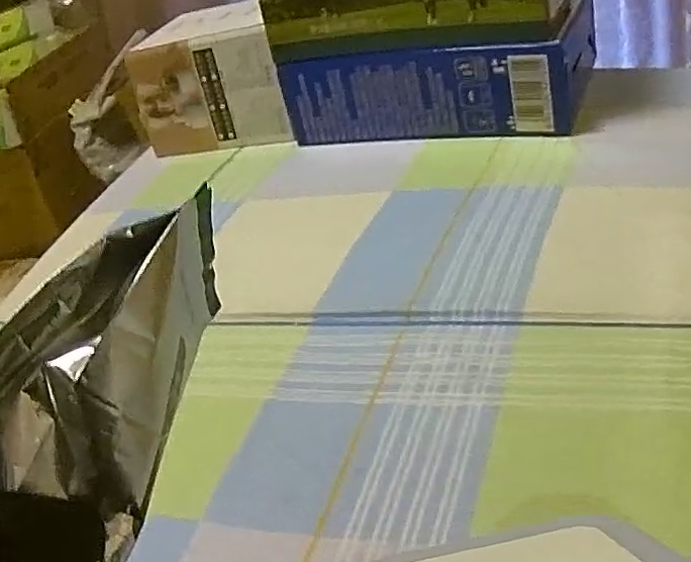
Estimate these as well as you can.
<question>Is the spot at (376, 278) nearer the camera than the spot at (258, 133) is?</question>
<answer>yep</answer>
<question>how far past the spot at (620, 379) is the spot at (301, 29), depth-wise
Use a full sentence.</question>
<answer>How much farther the spot at (301, 29) is than the spot at (620, 379) from the camera: 0.31 m.</answer>
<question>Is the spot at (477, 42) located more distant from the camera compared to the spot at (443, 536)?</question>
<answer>yep</answer>
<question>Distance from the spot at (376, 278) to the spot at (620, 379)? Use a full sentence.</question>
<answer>The straight-line distance between the spot at (620, 379) and the spot at (376, 278) is 0.20 m.</answer>
